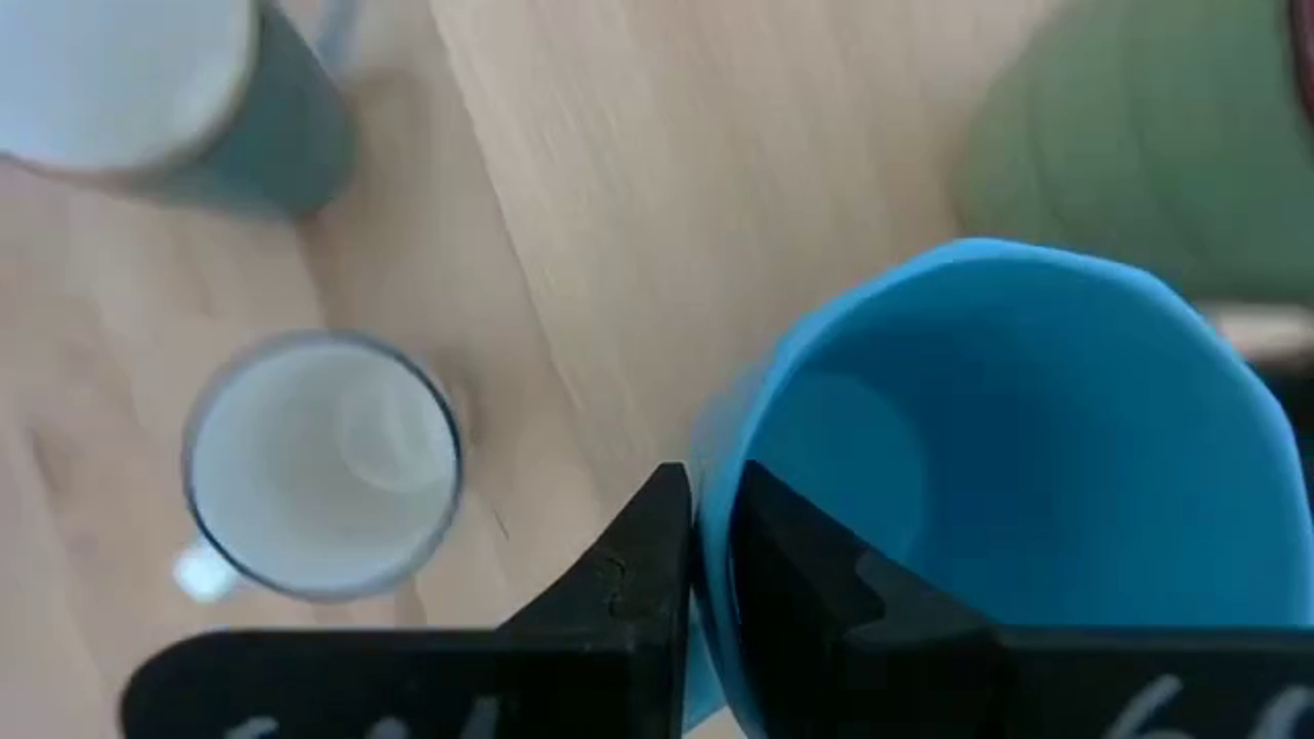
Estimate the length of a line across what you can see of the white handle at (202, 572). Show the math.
Actual size: about 2.0 cm
Endpoints: (182, 552), (225, 596)
Size in the image = sqrt((225 - 182)^2 + (596 - 552)^2) = 62 px
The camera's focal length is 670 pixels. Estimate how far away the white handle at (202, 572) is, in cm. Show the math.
Distance = focal length * actual size / size in the image = 670 * 2.0 / 62 = 21.6 cm
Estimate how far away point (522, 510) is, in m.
0.323
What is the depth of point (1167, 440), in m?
0.107
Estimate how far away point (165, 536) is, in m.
0.304
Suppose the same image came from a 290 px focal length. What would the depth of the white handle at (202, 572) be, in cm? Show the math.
Distance = focal length * actual size / size in the image = 290 * 2.0 / 62 = 9.4 cm
